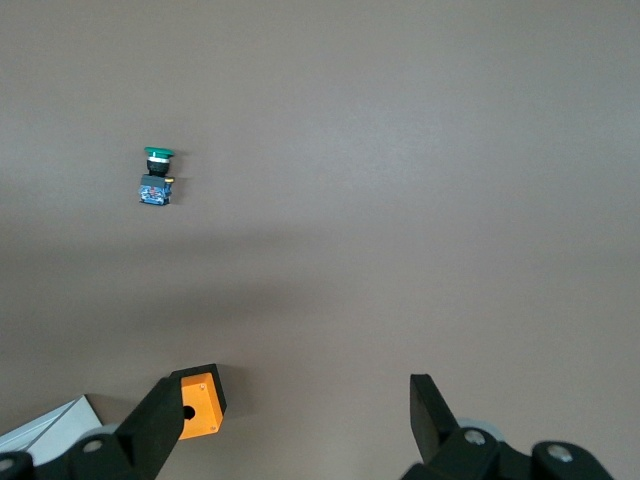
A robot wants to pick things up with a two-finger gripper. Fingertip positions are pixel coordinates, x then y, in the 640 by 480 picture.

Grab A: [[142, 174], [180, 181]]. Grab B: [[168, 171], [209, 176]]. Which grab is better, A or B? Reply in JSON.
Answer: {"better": "A", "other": "finger_hits_object"}

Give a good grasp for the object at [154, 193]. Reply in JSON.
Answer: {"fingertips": [[139, 173], [184, 181]]}

